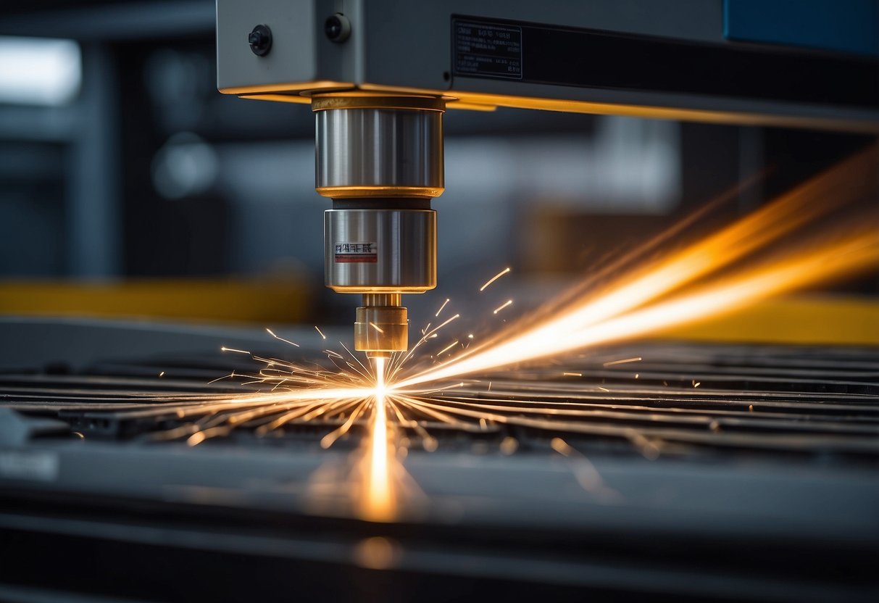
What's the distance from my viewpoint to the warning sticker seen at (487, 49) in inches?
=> 30.1
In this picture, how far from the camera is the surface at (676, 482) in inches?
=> 22.9
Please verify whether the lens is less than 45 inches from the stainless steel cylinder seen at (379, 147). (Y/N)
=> Y
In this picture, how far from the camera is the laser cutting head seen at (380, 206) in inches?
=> 29.2
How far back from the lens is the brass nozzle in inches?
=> 30.4
